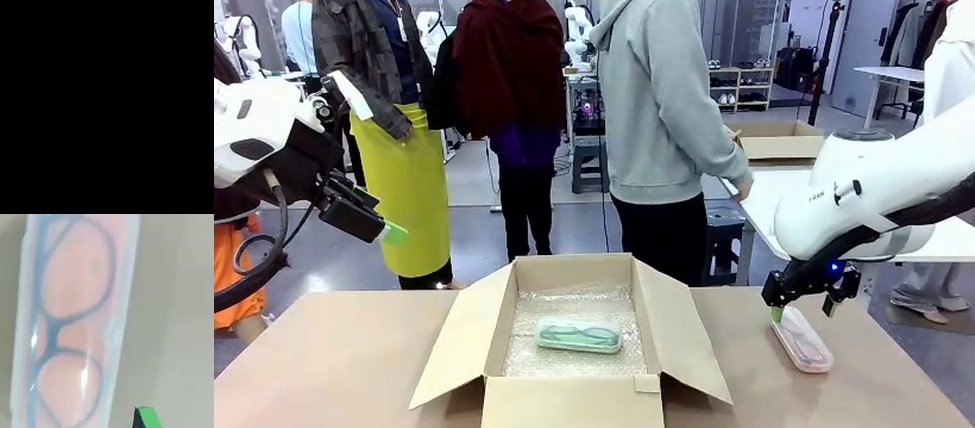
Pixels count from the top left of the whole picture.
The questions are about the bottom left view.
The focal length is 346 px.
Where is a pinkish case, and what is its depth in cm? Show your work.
Position in the image: (72, 318)
Opposite edges: (16, 314), (123, 329)
Size in pixels = √((123 - 16)² + (329 - 314)²) = 108 px
True size ≈ 6.4 cm
Depth = focal length × true size / size in pixels = 346 × 6.4 / 108 = 20.5 cm
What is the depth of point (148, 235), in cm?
20.7
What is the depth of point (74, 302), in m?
0.191
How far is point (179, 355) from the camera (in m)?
0.232
